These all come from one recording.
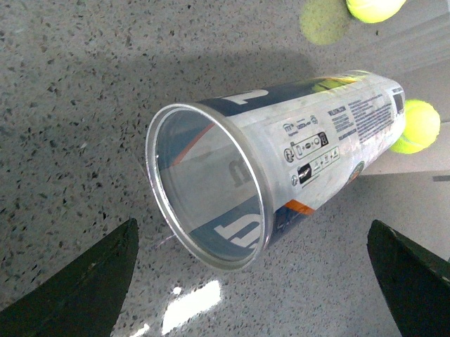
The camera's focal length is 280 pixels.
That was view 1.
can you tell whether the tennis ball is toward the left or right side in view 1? Right.
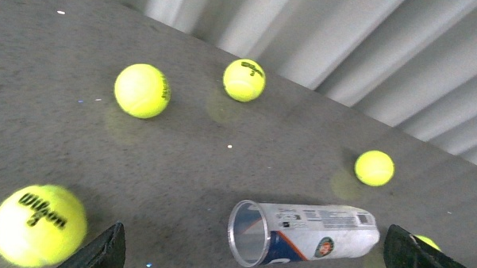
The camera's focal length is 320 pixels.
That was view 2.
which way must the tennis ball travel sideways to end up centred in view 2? Right.
